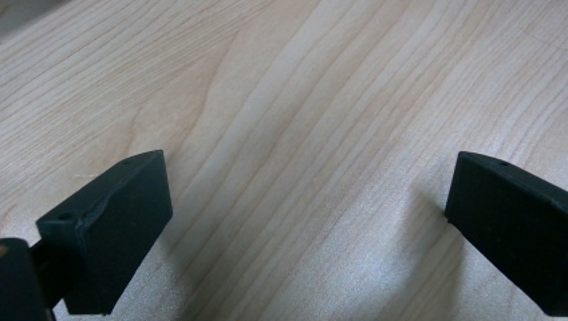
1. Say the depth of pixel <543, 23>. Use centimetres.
16.5 cm
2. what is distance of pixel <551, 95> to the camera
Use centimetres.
14.8 cm
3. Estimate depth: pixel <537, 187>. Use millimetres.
70 mm
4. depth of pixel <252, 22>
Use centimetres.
16.8 cm
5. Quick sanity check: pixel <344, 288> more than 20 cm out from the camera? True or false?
False
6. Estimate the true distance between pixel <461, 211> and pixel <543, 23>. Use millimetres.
149 mm
